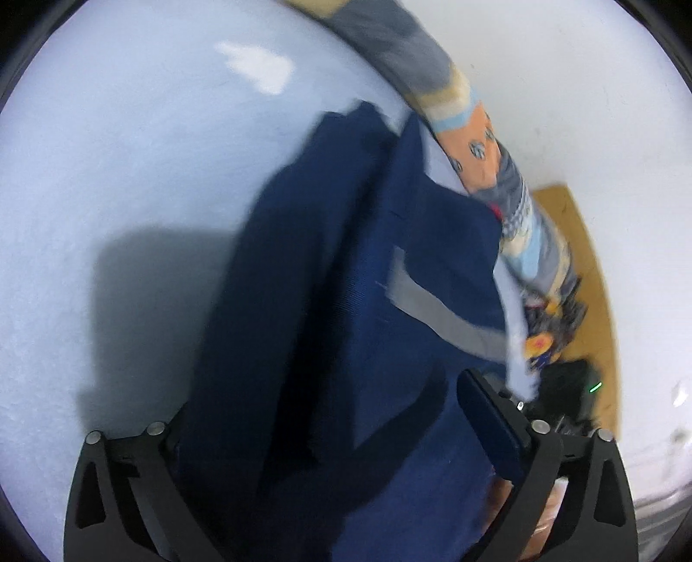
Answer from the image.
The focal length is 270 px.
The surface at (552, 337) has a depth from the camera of 78.5 centimetres.
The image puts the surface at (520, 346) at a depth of 64.2 centimetres.
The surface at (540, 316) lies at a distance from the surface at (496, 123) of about 92.3 centimetres.
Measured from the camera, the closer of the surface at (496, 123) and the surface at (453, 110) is the surface at (453, 110).
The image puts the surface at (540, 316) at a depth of 81.3 centimetres.
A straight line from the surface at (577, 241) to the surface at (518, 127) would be 67.1 centimetres long.
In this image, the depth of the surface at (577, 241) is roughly 103.1 centimetres.
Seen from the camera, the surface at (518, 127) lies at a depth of 95.5 centimetres.
